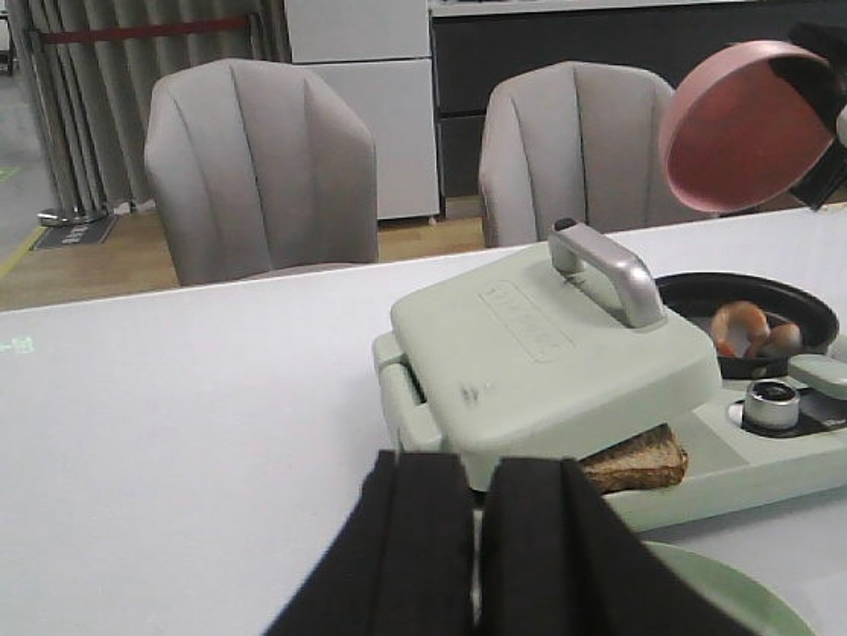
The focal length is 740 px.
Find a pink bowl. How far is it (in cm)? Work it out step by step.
Pixel: (741, 136)
Endpoints: (660, 127), (824, 127)
Span in pixels = 824 - 660 = 164 px
Actual span ≈ 10.5 cm
Depth = focal length × actual span / span in pixels = 740 × 10.5 / 164 = 47.4 cm
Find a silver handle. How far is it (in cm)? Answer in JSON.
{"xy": [575, 242], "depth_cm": 50.9}
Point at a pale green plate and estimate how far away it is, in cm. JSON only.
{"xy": [721, 585], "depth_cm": 42.3}
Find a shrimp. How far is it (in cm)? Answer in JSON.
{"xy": [741, 312], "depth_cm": 58.8}
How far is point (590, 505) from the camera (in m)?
0.095
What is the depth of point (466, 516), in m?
0.094
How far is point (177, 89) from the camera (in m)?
1.602
